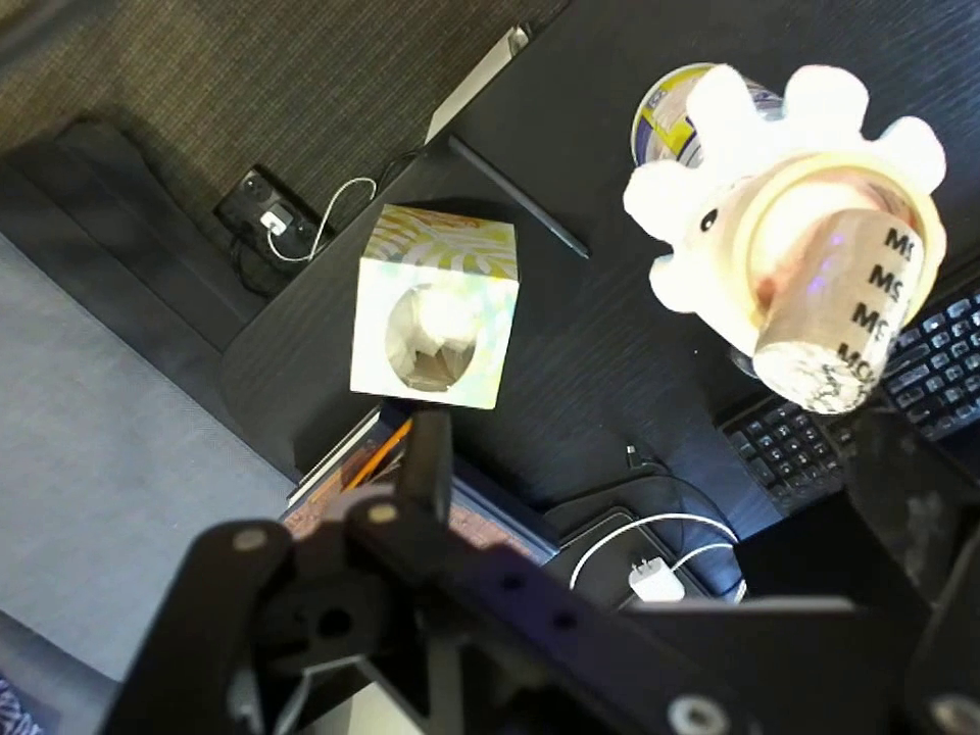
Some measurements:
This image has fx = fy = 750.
Set the gripper width for the box @ 437,266: how wide is it, in metres?
0.113
How far does the box @ 437,266 lie from the point of view of this shot, in metres?
0.532
